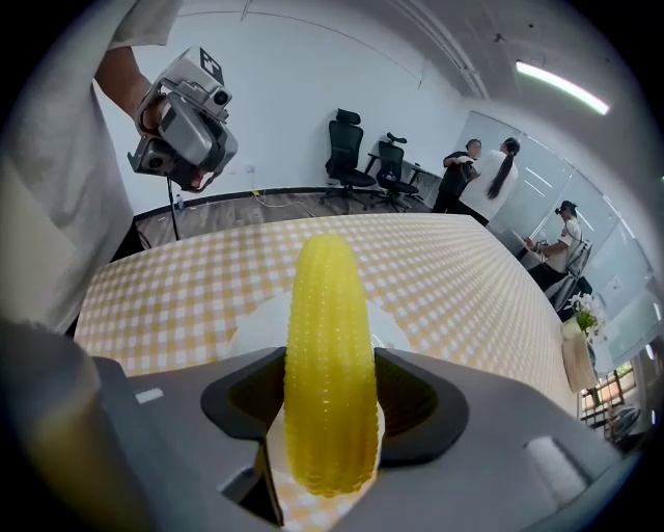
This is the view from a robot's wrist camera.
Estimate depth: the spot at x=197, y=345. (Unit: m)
0.10 m.
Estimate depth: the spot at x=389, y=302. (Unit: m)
0.17 m.
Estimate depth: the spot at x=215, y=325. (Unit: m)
0.11 m.
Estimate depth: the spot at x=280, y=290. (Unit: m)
0.15 m.
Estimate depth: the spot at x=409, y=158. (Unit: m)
2.24 m.
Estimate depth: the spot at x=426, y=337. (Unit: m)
0.15 m.
